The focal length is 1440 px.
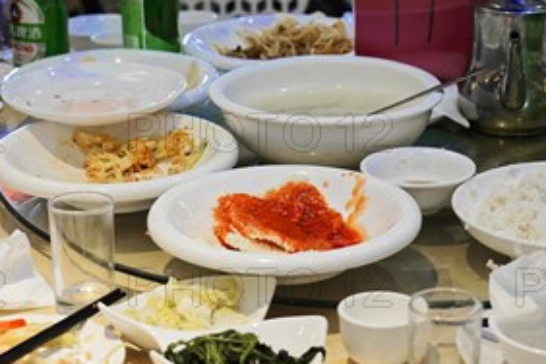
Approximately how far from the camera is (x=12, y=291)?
1.81m

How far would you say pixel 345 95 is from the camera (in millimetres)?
2281

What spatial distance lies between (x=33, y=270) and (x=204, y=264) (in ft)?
0.92

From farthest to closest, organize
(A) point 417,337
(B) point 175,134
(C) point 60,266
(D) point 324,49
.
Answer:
(D) point 324,49
(B) point 175,134
(C) point 60,266
(A) point 417,337

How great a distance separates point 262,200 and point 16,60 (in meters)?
0.75

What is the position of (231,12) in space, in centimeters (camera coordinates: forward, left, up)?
(363, 10, 43)

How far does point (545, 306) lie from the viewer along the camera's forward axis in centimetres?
157

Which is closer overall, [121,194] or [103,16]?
[121,194]

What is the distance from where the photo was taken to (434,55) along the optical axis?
234 cm

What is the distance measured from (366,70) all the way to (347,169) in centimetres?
28

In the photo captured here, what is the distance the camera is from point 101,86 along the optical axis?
2.24 metres

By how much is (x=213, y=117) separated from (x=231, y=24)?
0.32 m

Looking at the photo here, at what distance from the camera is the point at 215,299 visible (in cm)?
169

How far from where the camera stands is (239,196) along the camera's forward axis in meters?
1.91

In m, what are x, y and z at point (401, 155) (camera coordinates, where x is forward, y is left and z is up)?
(2.04, -0.18, 0.04)

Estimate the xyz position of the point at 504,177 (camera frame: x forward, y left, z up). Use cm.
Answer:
(194, -31, 1)

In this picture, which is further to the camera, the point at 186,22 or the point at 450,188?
the point at 186,22

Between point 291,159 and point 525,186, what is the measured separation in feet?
1.18

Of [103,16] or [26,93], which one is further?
[103,16]

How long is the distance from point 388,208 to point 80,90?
24.0 inches

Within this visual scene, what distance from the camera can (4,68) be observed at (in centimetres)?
268

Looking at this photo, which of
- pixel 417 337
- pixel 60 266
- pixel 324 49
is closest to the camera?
pixel 417 337

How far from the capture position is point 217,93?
2.12 meters
